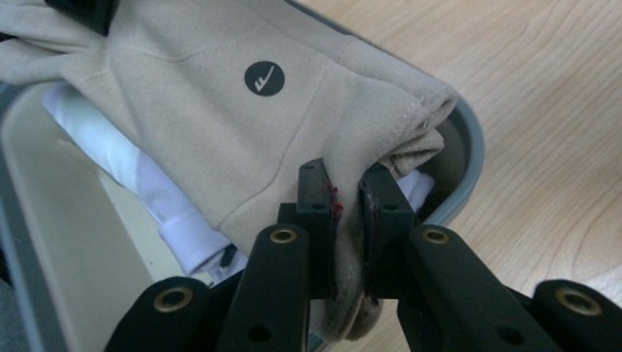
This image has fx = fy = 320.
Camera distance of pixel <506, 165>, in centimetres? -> 20.1
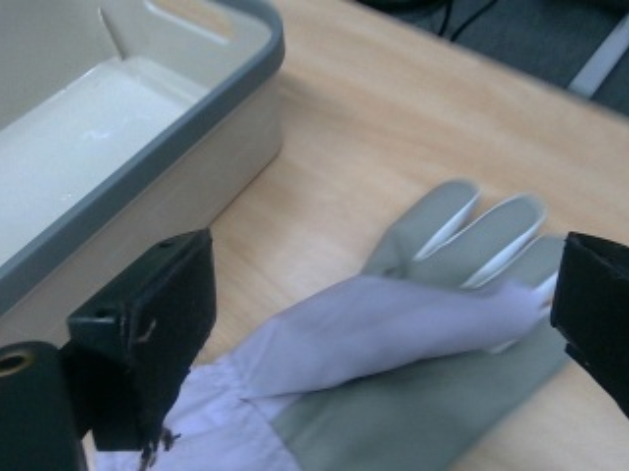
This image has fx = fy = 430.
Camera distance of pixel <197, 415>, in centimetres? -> 18.2
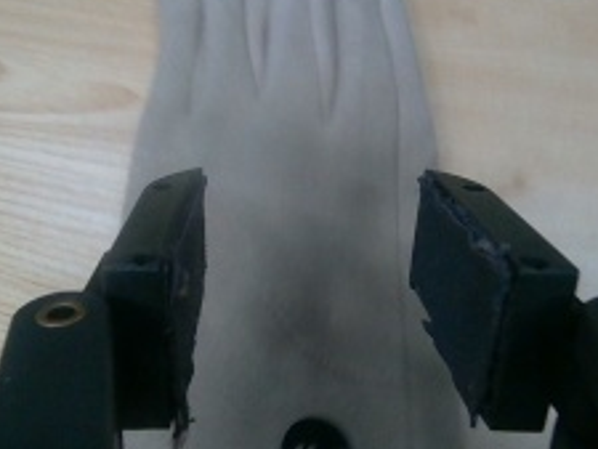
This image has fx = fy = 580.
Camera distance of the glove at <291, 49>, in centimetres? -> 17.8
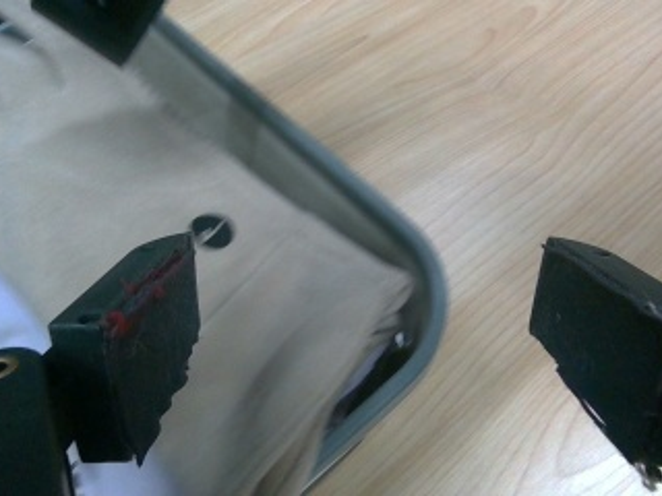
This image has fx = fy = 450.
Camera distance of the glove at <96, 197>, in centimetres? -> 15.0
